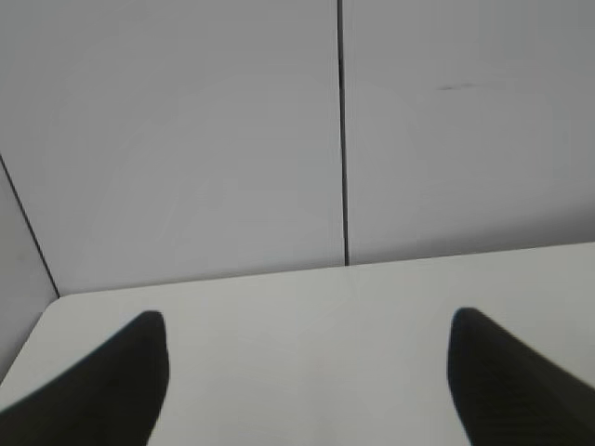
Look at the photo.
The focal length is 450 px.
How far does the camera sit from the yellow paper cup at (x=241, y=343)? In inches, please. I can't tell, because I don't see any yellow paper cup.
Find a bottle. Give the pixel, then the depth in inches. There isn't a bottle in this view.
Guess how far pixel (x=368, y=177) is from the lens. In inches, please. About 21.7 in.
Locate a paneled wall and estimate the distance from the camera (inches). (x=232, y=139), 20.3 in
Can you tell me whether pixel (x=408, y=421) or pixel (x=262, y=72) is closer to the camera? Pixel (x=408, y=421).
